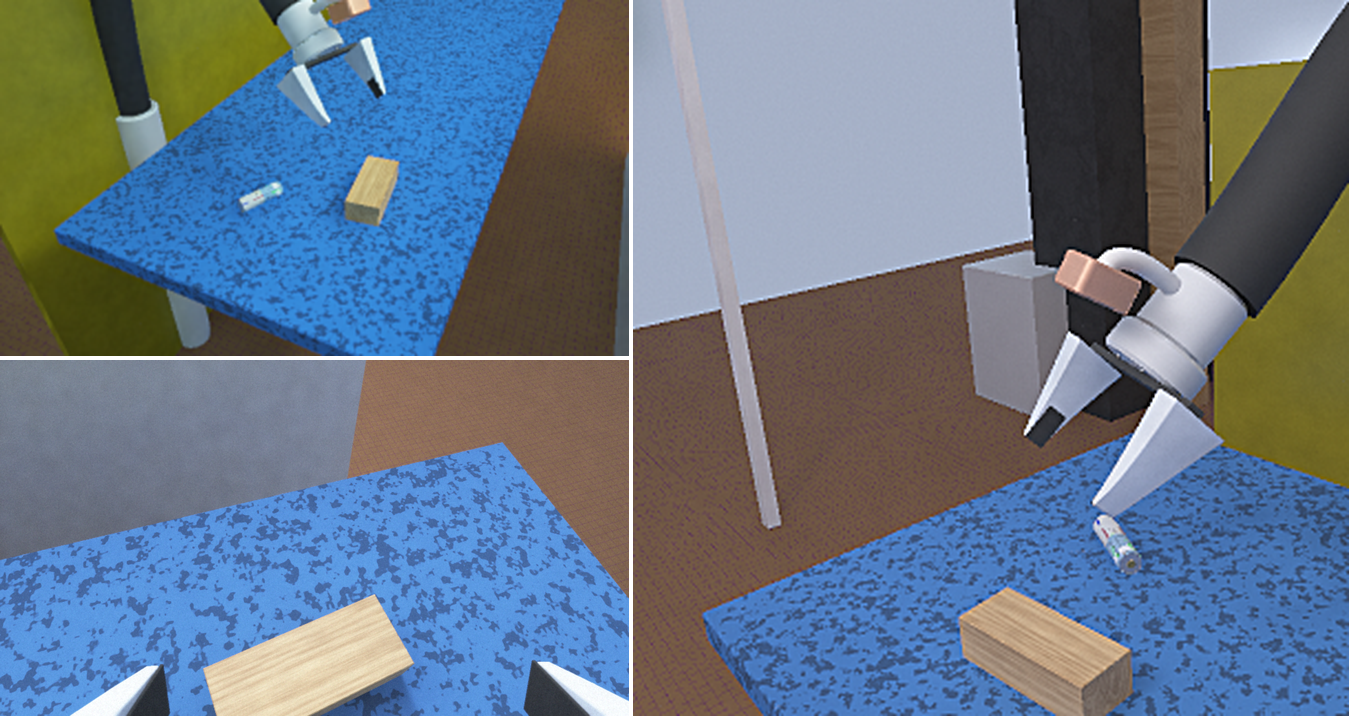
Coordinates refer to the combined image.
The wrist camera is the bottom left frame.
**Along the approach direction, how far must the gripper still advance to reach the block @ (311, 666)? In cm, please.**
The block @ (311, 666): 9.7 cm.

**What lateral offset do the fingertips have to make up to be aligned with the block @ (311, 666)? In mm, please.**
11 mm to the left, more or less.

